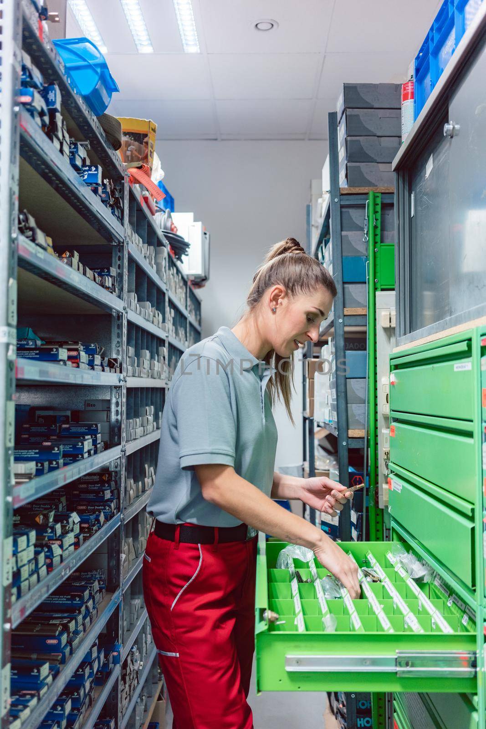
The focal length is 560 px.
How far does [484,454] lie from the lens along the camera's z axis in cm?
108

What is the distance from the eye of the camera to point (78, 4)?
368 centimetres

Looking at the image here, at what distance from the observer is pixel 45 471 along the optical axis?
4.46 feet

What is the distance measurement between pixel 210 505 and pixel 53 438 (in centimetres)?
49

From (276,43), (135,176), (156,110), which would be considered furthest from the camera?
(156,110)

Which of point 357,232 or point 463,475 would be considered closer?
point 463,475

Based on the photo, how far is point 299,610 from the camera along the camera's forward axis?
4.21 ft

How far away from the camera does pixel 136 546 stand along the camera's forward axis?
8.49 feet

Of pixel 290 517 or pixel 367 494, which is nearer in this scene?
pixel 290 517

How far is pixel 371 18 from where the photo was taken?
374cm

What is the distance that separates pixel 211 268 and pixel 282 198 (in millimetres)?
1011

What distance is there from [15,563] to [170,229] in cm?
292

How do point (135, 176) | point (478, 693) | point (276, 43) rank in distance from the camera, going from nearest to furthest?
1. point (478, 693)
2. point (135, 176)
3. point (276, 43)

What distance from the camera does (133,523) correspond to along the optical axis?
2633 mm

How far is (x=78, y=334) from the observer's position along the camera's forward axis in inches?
83.2

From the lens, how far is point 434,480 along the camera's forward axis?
1.38m

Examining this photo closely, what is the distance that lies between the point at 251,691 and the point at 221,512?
2125 millimetres

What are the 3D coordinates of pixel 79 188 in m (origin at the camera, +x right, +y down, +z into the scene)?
(-0.42, -0.46, 1.46)

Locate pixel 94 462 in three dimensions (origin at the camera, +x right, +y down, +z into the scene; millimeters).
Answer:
(-436, 288, 1659)

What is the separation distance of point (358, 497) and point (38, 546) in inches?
70.7

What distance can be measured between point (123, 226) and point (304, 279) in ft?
2.68

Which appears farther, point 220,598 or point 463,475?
point 220,598

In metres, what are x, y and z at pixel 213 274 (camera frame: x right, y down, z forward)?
(-0.31, -0.93, 5.83)
